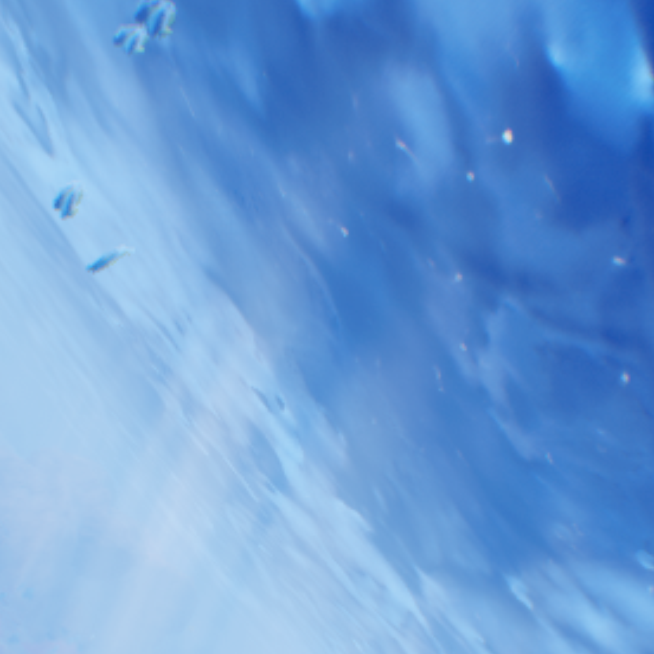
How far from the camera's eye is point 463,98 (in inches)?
371

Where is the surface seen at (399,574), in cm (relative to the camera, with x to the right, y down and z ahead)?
(210, 723, 2145)

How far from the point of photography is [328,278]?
14224mm

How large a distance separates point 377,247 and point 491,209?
2.66 m

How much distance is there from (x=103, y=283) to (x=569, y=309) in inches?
802

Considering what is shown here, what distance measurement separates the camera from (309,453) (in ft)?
69.1

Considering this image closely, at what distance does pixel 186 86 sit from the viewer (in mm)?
14082

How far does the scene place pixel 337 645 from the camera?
1427 inches

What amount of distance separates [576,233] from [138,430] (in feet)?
118

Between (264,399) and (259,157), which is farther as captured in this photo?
(264,399)

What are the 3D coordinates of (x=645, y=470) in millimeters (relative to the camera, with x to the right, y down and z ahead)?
(4214, 2014, 10597)

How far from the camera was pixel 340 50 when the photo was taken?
34.6 feet

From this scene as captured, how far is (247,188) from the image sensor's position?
14552 mm

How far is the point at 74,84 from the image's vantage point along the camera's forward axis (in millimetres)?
17913

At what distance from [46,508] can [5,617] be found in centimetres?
731

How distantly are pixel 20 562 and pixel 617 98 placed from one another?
31437 millimetres

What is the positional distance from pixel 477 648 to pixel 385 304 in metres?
11.8

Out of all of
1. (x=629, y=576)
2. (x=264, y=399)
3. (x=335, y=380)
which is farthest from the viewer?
(x=264, y=399)

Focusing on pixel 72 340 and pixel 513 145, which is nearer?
pixel 513 145

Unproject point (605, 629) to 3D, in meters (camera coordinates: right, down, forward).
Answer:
(5.16, 5.67, 13.98)

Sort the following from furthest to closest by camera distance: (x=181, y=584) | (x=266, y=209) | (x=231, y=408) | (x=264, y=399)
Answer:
(x=181, y=584), (x=231, y=408), (x=264, y=399), (x=266, y=209)

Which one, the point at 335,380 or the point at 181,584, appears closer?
the point at 335,380

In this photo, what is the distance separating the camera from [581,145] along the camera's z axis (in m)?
8.57
